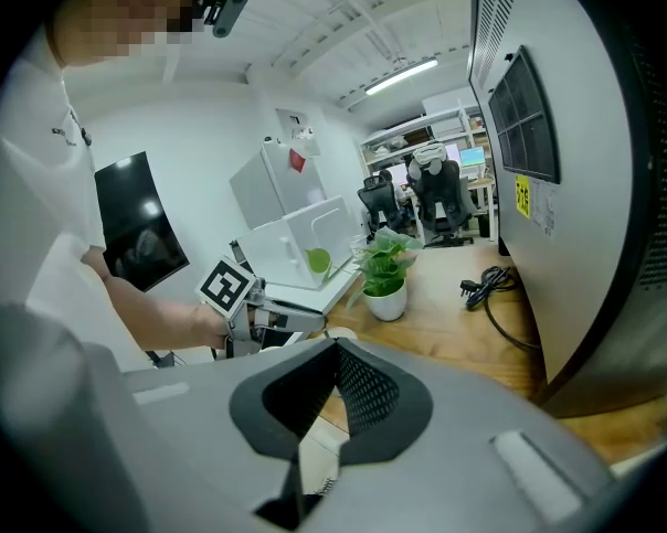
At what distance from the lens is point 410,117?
2943 millimetres

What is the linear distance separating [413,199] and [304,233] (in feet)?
6.071

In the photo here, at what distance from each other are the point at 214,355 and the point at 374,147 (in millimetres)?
3818

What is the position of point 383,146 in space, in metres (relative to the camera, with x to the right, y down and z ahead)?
(1.008, -2.438, 2.836)

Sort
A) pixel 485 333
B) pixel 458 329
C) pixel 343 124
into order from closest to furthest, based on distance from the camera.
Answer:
pixel 485 333, pixel 458 329, pixel 343 124

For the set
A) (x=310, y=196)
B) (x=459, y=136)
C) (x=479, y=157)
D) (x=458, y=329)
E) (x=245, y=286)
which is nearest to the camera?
(x=245, y=286)

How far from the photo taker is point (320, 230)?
0.546 m

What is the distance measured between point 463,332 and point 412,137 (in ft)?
15.907

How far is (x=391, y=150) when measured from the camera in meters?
3.042

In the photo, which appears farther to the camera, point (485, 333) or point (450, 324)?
point (450, 324)

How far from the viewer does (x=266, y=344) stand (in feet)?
0.872

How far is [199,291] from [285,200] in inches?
39.33

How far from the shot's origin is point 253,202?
1178mm

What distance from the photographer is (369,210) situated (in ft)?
7.360

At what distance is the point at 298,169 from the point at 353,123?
287.0 cm

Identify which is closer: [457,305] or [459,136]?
[457,305]

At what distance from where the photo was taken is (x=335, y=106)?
2.313m

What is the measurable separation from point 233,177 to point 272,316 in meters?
1.421

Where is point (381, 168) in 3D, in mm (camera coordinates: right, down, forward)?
(1000, -2060, 3094)

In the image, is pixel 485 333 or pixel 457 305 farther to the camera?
pixel 457 305

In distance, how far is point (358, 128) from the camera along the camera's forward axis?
9.448ft

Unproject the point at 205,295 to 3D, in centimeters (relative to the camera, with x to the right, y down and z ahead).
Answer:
(-17.1, 3.9, 19.3)

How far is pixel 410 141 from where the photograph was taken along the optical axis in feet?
11.102
